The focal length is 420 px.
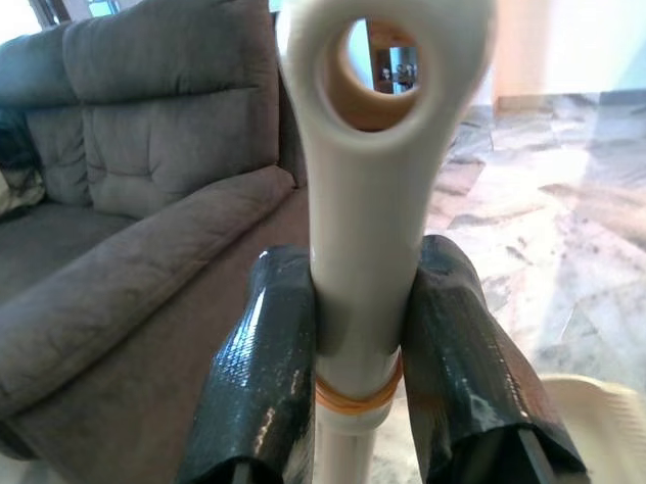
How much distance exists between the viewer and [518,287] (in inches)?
47.06

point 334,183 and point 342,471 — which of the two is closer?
point 334,183

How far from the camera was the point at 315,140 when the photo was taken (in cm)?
6.3

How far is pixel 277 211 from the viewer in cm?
92.3

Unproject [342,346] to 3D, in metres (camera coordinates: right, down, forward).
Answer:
(0.004, 0.022, 0.088)

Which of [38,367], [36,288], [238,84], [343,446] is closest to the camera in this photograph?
[343,446]

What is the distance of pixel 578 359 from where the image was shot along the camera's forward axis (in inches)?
37.63

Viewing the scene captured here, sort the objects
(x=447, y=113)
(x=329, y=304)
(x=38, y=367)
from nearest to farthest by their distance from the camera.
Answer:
(x=447, y=113)
(x=329, y=304)
(x=38, y=367)

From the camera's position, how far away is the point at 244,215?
84.8 centimetres

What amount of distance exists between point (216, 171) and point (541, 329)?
886 mm

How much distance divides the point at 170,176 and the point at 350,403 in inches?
38.42

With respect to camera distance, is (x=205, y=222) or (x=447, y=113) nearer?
(x=447, y=113)

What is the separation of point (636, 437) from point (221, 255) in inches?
26.70

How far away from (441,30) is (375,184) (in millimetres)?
25

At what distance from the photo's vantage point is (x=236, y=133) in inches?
34.98

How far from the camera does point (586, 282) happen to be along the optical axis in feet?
3.79

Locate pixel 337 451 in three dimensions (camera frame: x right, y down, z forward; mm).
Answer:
(4, 58, 115)

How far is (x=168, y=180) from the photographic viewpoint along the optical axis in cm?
99.3

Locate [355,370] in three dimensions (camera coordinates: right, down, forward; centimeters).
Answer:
(0.7, 2.8, 9.3)

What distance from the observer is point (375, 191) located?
0.06 meters

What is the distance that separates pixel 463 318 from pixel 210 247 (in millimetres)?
779

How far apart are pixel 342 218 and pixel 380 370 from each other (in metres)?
0.04
